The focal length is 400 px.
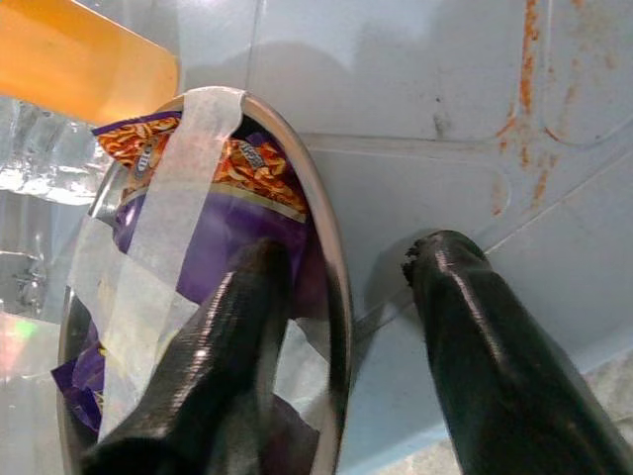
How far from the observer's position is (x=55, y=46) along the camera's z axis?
16.6cm

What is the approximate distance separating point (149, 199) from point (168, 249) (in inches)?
0.83

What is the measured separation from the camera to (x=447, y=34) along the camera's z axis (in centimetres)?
10.7

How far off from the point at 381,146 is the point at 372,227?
2.3 cm

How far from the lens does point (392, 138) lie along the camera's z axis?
0.113m

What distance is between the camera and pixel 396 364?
0.337 feet

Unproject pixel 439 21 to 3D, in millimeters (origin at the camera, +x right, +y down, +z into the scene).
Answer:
(33, -57, 109)

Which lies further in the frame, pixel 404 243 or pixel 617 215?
pixel 404 243

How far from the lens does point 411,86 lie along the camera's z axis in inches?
4.39

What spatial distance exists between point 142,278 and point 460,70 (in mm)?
115

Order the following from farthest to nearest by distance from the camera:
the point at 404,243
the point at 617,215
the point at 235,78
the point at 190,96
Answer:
the point at 235,78 → the point at 190,96 → the point at 404,243 → the point at 617,215

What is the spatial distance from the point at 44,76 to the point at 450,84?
0.166 m

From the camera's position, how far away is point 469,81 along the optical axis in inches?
4.03

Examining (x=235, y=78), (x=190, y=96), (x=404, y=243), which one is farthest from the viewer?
(x=235, y=78)

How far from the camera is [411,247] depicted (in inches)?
4.01

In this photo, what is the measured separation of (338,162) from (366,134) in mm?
12

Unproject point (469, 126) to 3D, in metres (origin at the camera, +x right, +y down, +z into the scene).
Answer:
(0.038, -0.027, 0.101)

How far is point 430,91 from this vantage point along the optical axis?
10.8 cm

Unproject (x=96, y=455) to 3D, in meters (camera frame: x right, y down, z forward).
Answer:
(-0.032, 0.033, 0.059)

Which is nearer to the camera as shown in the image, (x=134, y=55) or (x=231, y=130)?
(x=231, y=130)

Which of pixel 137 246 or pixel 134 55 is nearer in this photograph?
pixel 137 246

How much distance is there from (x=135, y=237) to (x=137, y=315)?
0.087 ft

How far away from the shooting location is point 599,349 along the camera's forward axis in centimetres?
8.0
